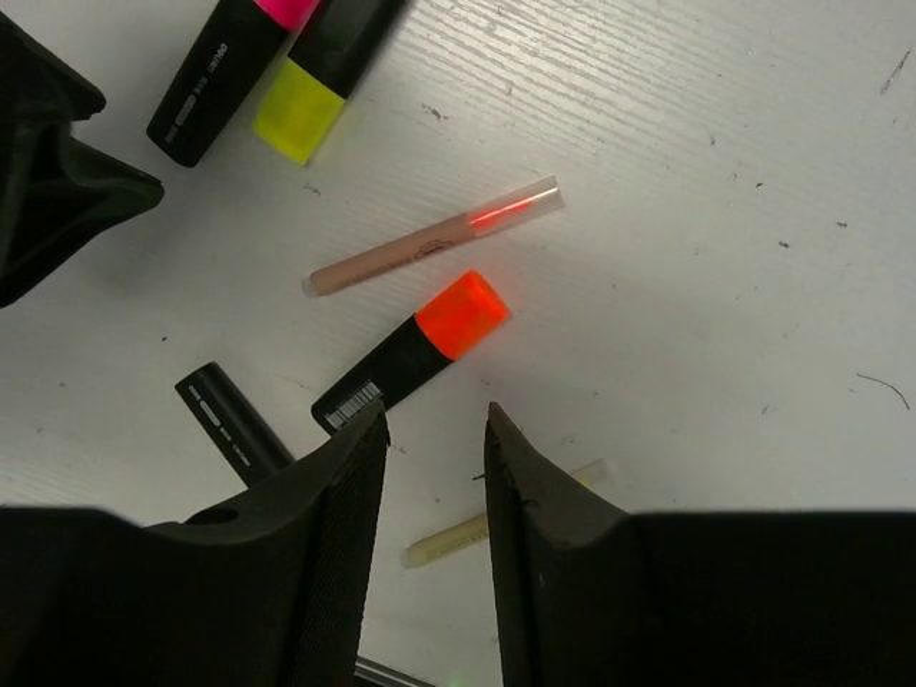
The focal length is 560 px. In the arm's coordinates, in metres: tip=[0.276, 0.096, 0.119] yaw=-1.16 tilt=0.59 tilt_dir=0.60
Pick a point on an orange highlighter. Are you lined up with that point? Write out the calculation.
Orange highlighter: pixel (417, 351)
Where the gripper would land: (473, 324)
Offset right in the picture ~ -0.024 m
Offset up in the picture ~ -0.013 m
Picture right, in the arm's axes = (cos(yaw), sin(yaw)) = (cos(-1.16), sin(-1.16)) = (0.399, -0.917)
Picture up, in the arm's axes = (-sin(yaw), cos(yaw)) = (0.917, 0.399)
Move = offset right * picture right + offset up * picture up = -0.024 * (0.399, -0.917) + (-0.013) * (0.917, 0.399) = (-0.021, 0.017) m
Goal = tip + move = (0.276, 0.096) + (-0.021, 0.017) = (0.255, 0.113) m
Length of the move = sqrt((-0.021)**2 + 0.017**2) = 0.027 m
Lined up (within 0.02 m)? 0.027 >= 0.02, so no
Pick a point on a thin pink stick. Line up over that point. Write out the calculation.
Thin pink stick: pixel (430, 239)
Where the gripper would land: (473, 324)
Offset right in the picture ~ -0.020 m
Offset up in the picture ~ 0.035 m
Picture right, in the arm's axes = (cos(yaw), sin(yaw)) = (cos(-1.16), sin(-1.16)) = (0.399, -0.917)
Picture up, in the arm's axes = (-sin(yaw), cos(yaw)) = (0.917, 0.399)
Move = offset right * picture right + offset up * picture up = -0.020 * (0.399, -0.917) + 0.035 * (0.917, 0.399) = (0.024, 0.032) m
Goal = tip + move = (0.276, 0.096) + (0.024, 0.032) = (0.300, 0.128) m
Length of the move = sqrt(0.024**2 + 0.032**2) = 0.040 m
Lined up before the move (within 0.02 m)? 0.040 >= 0.02, so no
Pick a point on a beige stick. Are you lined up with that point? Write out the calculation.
Beige stick: pixel (473, 538)
Where the gripper would land: (473, 324)
Offset right in the picture ~ -0.001 m
Offset up in the picture ~ -0.116 m
Picture right, in the arm's axes = (cos(yaw), sin(yaw)) = (cos(-1.16), sin(-1.16)) = (0.399, -0.917)
Picture up, in the arm's axes = (-sin(yaw), cos(yaw)) = (0.917, 0.399)
Move = offset right * picture right + offset up * picture up = -0.001 * (0.399, -0.917) + (-0.116) * (0.917, 0.399) = (-0.107, -0.045) m
Goal = tip + move = (0.276, 0.096) + (-0.107, -0.045) = (0.169, 0.051) m
Length of the move = sqrt((-0.107)**2 + (-0.045)**2) = 0.116 m
Lined up (within 0.02 m)? 0.116 >= 0.02, so no
